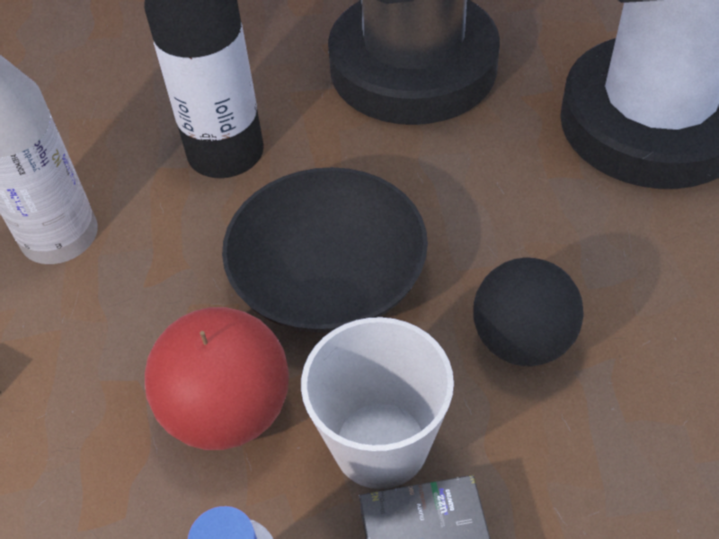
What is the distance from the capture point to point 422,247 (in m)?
0.581

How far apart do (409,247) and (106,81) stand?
1.042ft

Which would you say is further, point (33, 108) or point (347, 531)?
point (33, 108)

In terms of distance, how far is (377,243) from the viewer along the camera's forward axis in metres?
0.622

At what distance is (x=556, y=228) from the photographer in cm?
63.1

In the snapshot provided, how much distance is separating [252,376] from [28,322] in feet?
0.653

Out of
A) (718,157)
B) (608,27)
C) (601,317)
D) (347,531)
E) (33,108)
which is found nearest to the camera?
(347,531)

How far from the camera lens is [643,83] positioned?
615 mm

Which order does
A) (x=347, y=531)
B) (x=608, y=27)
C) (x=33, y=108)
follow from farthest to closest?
(x=608, y=27), (x=33, y=108), (x=347, y=531)

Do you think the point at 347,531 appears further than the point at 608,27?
No

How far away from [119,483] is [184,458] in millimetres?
40

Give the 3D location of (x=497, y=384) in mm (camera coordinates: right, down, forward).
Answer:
(86, 71, 559)

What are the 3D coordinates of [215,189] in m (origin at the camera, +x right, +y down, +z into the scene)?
(-0.107, -0.059, 0.668)

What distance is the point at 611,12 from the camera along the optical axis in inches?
30.37

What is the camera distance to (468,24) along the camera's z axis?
715mm

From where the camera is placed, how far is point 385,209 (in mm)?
622

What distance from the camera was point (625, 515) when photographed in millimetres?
505

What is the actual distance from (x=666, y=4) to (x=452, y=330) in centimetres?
24.6

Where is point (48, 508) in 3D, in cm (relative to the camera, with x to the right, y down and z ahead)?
(-18.2, 13.9, 52.3)

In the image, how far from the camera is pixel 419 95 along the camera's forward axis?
26.46 inches

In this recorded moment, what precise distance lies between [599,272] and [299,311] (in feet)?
0.668

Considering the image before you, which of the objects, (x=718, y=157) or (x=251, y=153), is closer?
(x=718, y=157)

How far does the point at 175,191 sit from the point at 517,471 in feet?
1.060
